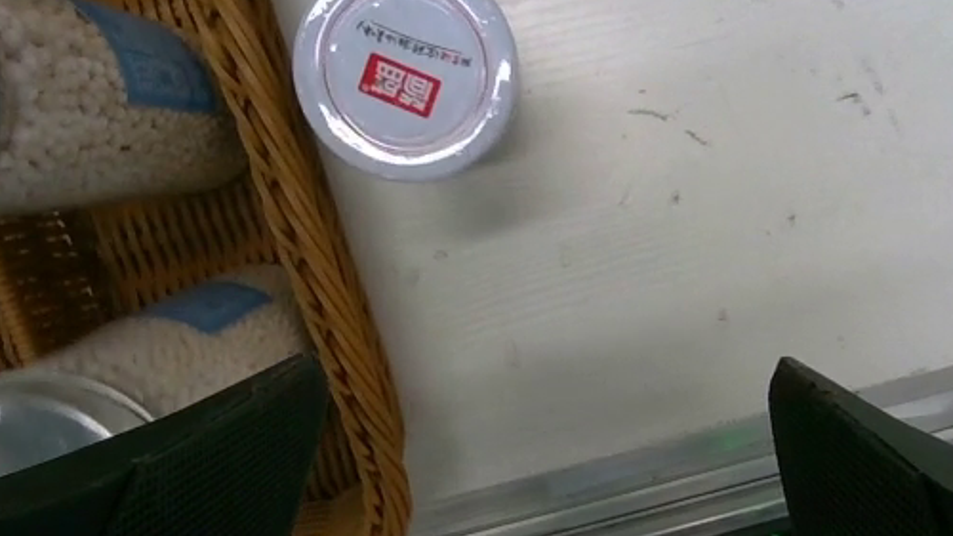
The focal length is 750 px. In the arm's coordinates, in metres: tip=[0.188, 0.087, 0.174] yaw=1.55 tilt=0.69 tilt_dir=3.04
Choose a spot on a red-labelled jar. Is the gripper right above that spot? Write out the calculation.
Red-labelled jar: pixel (405, 65)
Spot straight below the gripper: (539, 250)
Gap right in the image ≈ -0.036 m
Gap up in the image ≈ 0.065 m
Image right, in the arm's axes = (cos(yaw), sin(yaw)) = (cos(1.55), sin(1.55)) = (0.021, 1.000)
Image up, in the arm's axes = (-sin(yaw), cos(yaw)) = (-1.000, 0.021)
Move = gap right × image right + gap up × image up = -0.036 × (0.021, 1.000) + 0.065 × (-1.000, 0.021) = (-0.066, -0.035) m
Goal = tip + move = (0.188, 0.087) + (-0.066, -0.035) = (0.122, 0.052) m
Distance to move = √((-0.066)² + (-0.035)²) = 0.075 m
Lined up (within 0.02 m)? 0.075 ≥ 0.02, so no
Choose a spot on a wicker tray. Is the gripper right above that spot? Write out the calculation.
Wicker tray: pixel (340, 338)
Spot straight below the gripper: (539, 250)
Gap right in the image ≈ -0.068 m
Gap up in the image ≈ -0.020 m
Image right, in the arm's axes = (cos(yaw), sin(yaw)) = (cos(1.55), sin(1.55)) = (0.021, 1.000)
Image up, in the arm's axes = (-sin(yaw), cos(yaw)) = (-1.000, 0.021)
Move = gap right × image right + gap up × image up = -0.068 × (0.021, 1.000) + (-0.020) × (-1.000, 0.021) = (0.019, -0.068) m
Goal = tip + move = (0.188, 0.087) + (0.019, -0.068) = (0.207, 0.019) m
Distance to move = √(0.019² + (-0.068)²) = 0.071 m
Lined up (within 0.02 m)? 0.071 ≥ 0.02, so no
